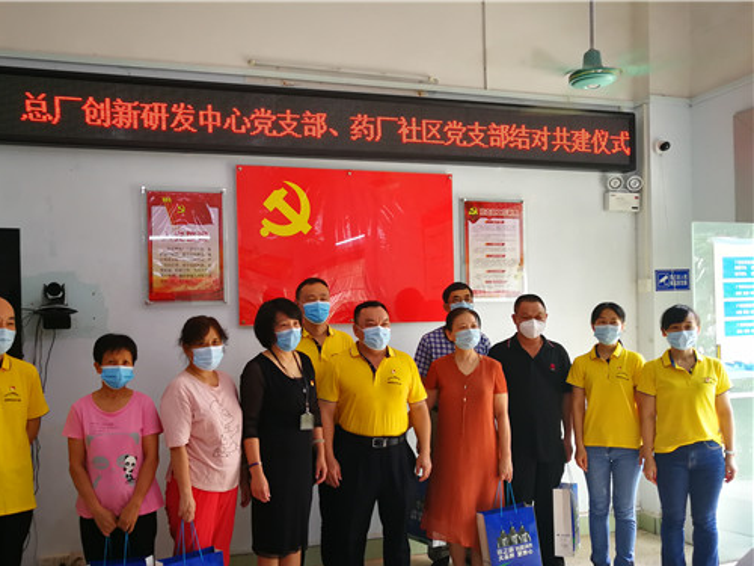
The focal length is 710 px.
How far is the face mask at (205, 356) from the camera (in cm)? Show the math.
Edges: (192, 358), (222, 358)
Physical size ≈ 13.8 cm
Size in the image = 222 - 192 = 30 px
Depth = focal length × physical size / size in the image = 710 × 13.8 / 30 = 326.6 cm
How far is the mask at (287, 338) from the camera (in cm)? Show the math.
Edges: (275, 335), (301, 335)
Physical size ≈ 12.4 cm
Size in the image = 301 - 275 = 26 px
Depth = focal length × physical size / size in the image = 710 × 12.4 / 26 = 338.6 cm
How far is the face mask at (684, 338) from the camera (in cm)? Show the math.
Edges: (666, 338), (697, 337)
Physical size ≈ 16.9 cm
Size in the image = √((697 - 666)² + (338 - 337)²) = 31 px
Depth = focal length × physical size / size in the image = 710 × 16.9 / 31 = 387.1 cm
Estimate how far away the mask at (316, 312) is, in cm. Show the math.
Edges: (303, 312), (330, 312)
Physical size ≈ 14.7 cm
Size in the image = 330 - 303 = 27 px
Depth = focal length × physical size / size in the image = 710 × 14.7 / 27 = 386.6 cm
